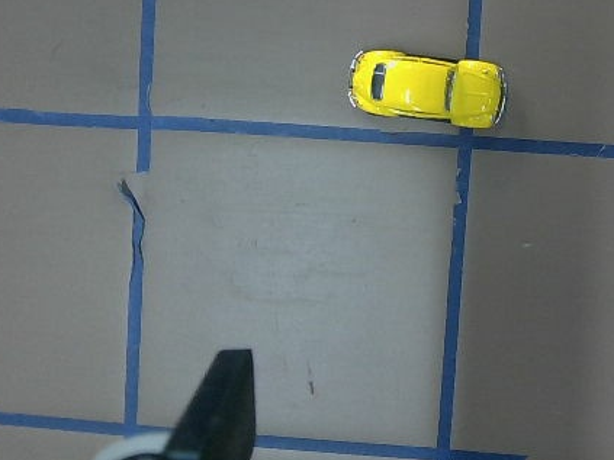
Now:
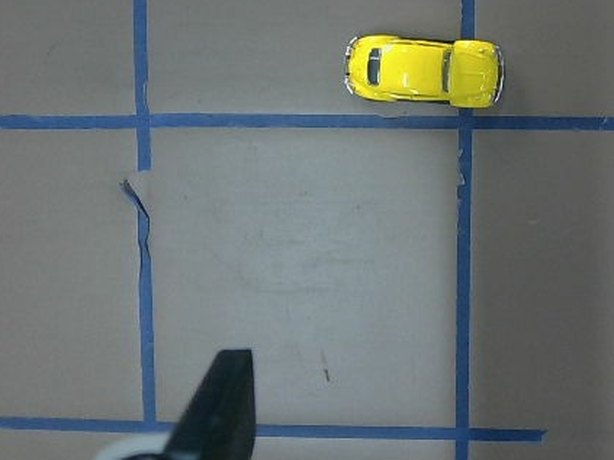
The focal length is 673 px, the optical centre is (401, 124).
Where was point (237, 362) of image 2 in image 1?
on the gripper
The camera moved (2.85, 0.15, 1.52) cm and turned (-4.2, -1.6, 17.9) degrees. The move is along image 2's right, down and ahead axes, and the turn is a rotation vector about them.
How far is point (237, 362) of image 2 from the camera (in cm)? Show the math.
In image 1: it moves with the camera, so can't triangulate
Estimated depth ~ 13.9 cm
